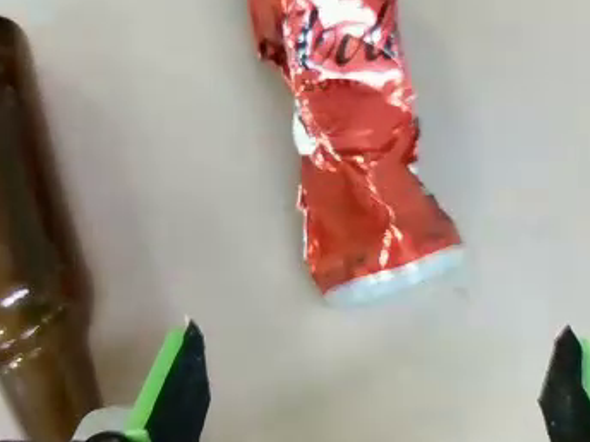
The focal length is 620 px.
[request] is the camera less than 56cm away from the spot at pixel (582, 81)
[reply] Yes.
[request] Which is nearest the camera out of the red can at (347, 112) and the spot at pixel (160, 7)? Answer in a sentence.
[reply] Comparing the red can at (347, 112) with the spot at pixel (160, 7), the nearer to the camera is the red can at (347, 112).
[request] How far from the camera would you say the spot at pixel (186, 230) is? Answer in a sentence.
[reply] The distance from the camera to the spot at pixel (186, 230) is 23.8cm.
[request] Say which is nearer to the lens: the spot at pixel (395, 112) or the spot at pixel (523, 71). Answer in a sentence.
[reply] In this photo, of the spot at pixel (395, 112) and the spot at pixel (523, 71), the one closer to the camera is the spot at pixel (395, 112).
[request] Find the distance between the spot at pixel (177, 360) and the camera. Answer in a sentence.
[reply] The distance from the camera to the spot at pixel (177, 360) comes out to 13.3cm.
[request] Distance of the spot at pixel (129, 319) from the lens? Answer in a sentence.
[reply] The range from the camera to the spot at pixel (129, 319) is 23.2cm.
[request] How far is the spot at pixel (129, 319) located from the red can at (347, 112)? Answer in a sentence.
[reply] The actual distance between the spot at pixel (129, 319) and the red can at (347, 112) is close to 11.5cm.
